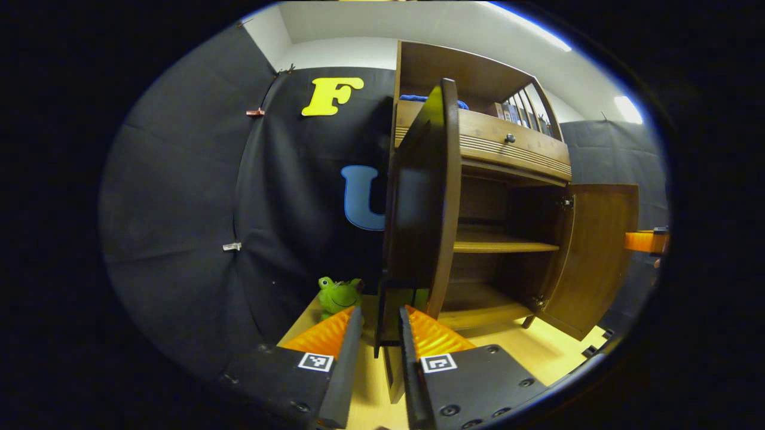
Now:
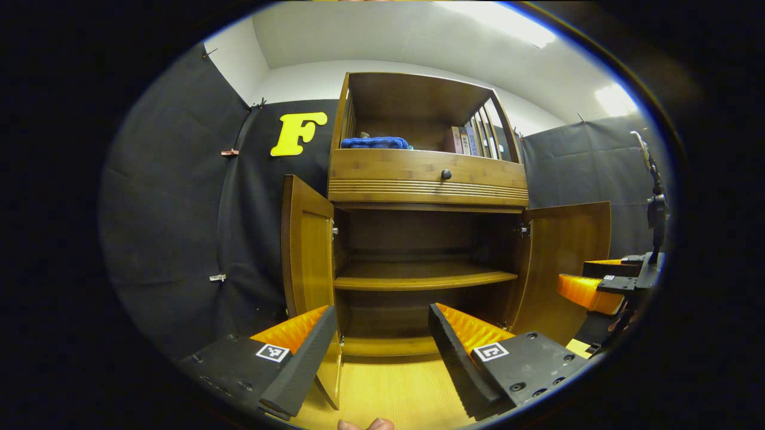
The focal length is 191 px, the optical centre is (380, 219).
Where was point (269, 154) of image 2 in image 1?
[300, 114]
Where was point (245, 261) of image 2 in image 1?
[265, 228]
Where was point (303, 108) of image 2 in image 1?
[337, 74]
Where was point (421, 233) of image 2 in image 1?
[462, 202]
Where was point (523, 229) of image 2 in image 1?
[567, 202]
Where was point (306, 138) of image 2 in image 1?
[341, 100]
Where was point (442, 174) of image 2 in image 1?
[506, 137]
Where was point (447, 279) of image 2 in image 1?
[500, 244]
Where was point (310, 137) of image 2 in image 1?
[346, 99]
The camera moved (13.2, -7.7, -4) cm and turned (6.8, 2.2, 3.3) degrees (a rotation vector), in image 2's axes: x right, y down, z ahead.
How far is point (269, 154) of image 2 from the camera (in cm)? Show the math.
Same point in image 1: (300, 114)
Lens distortion: too large to triangulate
Depth ≈ 82.6 cm
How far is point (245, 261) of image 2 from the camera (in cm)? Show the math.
Same point in image 1: (265, 228)
Lens distortion: too large to triangulate
Depth ≈ 76.7 cm
